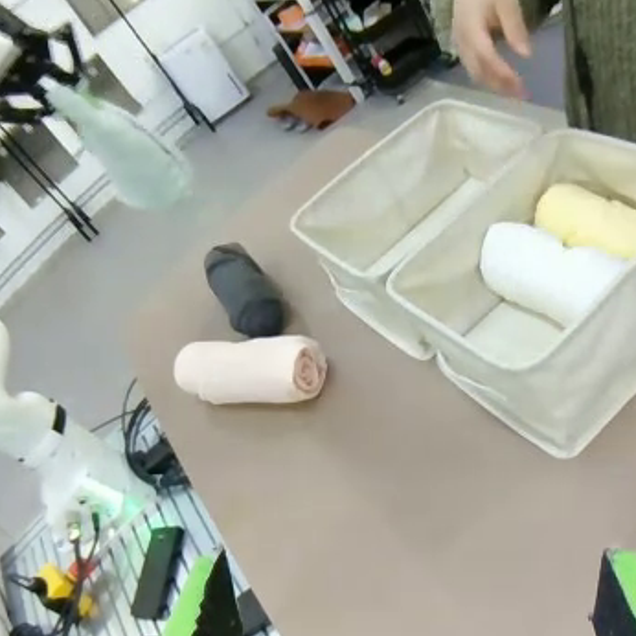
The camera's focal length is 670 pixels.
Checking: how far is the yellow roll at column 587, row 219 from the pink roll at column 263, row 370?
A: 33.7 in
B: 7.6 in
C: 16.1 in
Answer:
C
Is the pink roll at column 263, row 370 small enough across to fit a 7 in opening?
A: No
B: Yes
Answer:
B
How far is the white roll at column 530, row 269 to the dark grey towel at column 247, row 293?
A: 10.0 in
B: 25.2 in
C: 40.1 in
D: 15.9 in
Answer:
D
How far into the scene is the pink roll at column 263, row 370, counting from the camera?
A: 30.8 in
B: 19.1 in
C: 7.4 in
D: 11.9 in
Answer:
A
